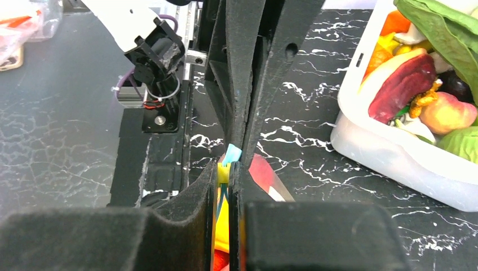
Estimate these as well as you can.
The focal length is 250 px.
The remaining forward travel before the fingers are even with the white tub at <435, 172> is 3.3 inches.
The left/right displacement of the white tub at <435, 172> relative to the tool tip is 10.6 inches to the right.
